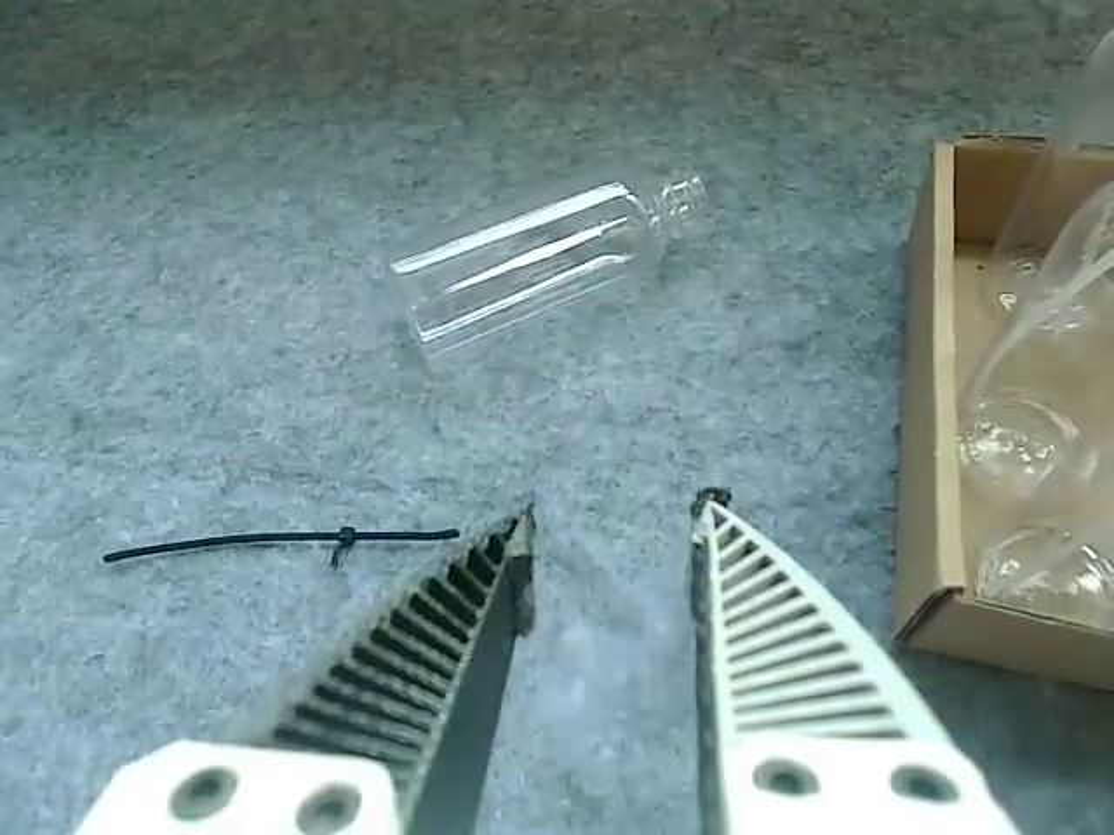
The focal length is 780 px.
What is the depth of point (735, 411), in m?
0.247
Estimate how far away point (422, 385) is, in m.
0.265
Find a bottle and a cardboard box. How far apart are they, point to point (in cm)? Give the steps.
Bottle: pixel (481, 273), depth ≈ 28.9 cm
Cardboard box: pixel (977, 178), depth ≈ 25.2 cm
Offset in the image plane ≈ 16.4 cm
Depth offset = 28.9 - 25.2 = 3.7 cm
Straight-line distance = √(offset in the image plane² + depth offset²) = √(16.4² + 3.7²) = 16.8 cm
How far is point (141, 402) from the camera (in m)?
0.273
